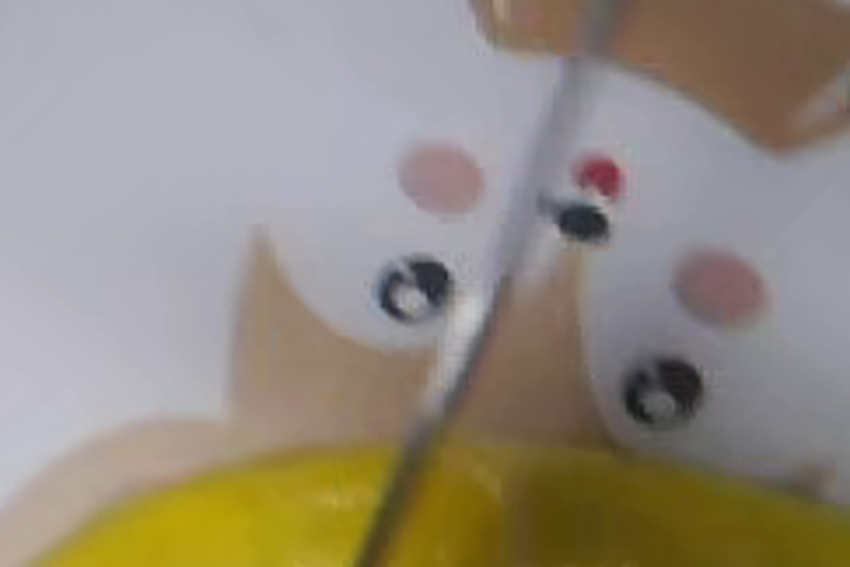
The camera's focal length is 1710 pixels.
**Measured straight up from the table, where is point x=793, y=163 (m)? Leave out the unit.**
0.000

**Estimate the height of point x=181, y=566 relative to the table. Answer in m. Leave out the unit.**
0.023

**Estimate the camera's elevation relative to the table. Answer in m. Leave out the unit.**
0.252

